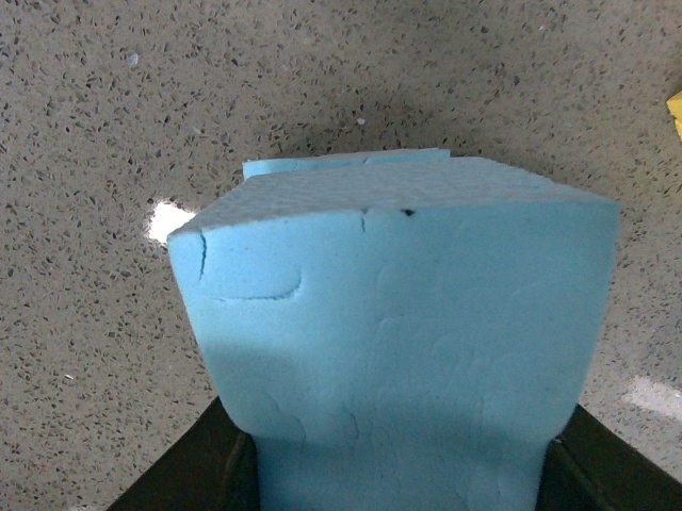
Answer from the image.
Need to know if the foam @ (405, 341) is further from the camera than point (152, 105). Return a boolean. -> False
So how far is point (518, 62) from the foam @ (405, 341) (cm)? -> They're about 16.4 centimetres apart.
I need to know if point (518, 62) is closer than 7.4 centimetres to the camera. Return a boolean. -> False
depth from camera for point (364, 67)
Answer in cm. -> It's about 17.2 centimetres away.
